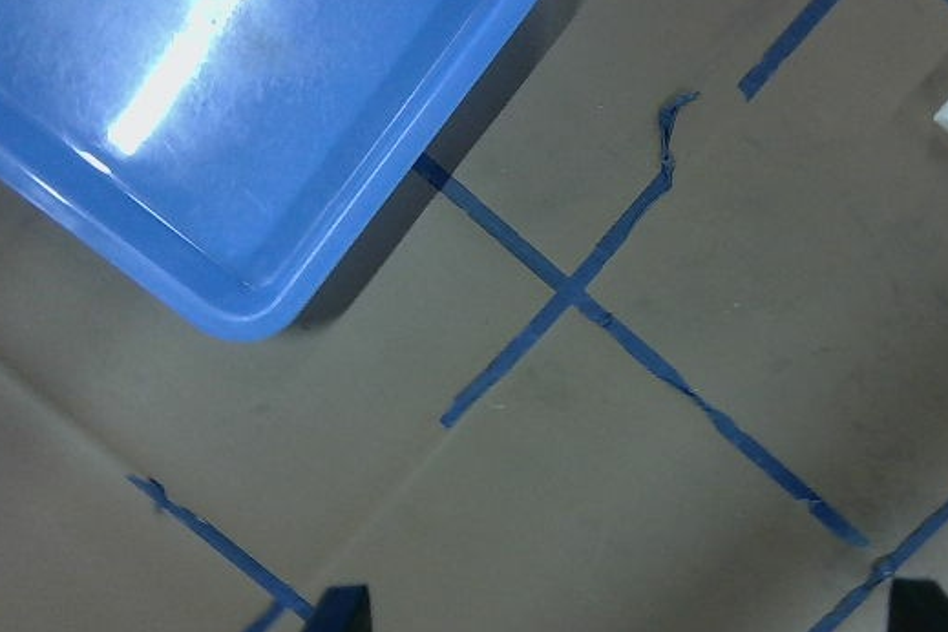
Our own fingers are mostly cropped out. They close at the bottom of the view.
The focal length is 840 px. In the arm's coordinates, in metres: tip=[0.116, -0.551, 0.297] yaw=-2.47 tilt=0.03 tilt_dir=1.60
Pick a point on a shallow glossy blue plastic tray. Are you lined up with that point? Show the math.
Shallow glossy blue plastic tray: pixel (227, 44)
Going straight down, the gripper lands at: (598, 338)
Gap right in the image ≈ -0.189 m
Gap up in the image ≈ 0.156 m
Image right, in the arm's axes = (cos(yaw), sin(yaw)) = (cos(-2.47), sin(-2.47)) = (-0.783, -0.622)
Image up, in the arm's axes = (-sin(yaw), cos(yaw)) = (0.622, -0.783)
Move = gap right · image right + gap up · image up = -0.189 · (-0.783, -0.622) + 0.156 · (0.622, -0.783) = (0.245, -0.005) m
Goal = tip + move = (0.116, -0.551) + (0.245, -0.005) = (0.361, -0.556) m
Distance to move = √(0.245² + (-0.005)²) = 0.245 m
Lined up (within 0.02 m)? 0.245 ≥ 0.02, so no
